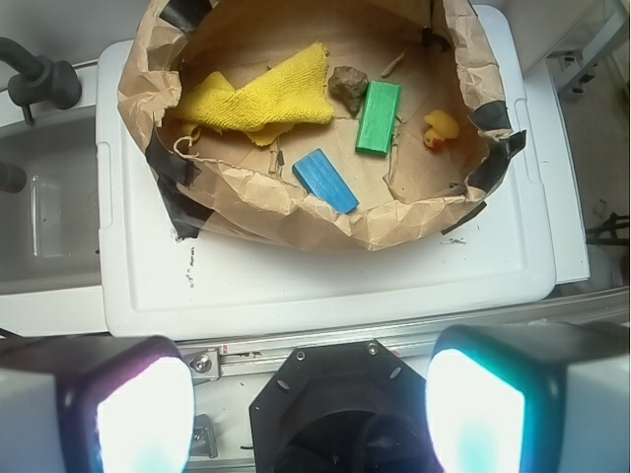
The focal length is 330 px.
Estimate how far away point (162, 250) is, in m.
0.285
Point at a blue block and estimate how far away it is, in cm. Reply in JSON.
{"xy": [314, 169], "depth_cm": 28.2}
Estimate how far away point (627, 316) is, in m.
0.286
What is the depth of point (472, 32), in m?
0.197
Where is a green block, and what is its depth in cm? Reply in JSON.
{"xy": [380, 105], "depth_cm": 28.1}
